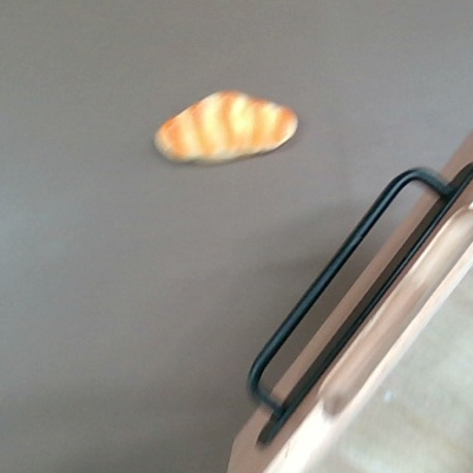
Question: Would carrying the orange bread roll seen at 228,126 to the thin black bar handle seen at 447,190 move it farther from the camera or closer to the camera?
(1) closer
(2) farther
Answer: (1) closer

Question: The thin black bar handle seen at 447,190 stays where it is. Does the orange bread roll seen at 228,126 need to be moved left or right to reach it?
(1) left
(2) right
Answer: (2) right

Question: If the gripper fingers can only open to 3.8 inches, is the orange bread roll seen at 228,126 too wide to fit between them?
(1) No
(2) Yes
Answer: (1) No

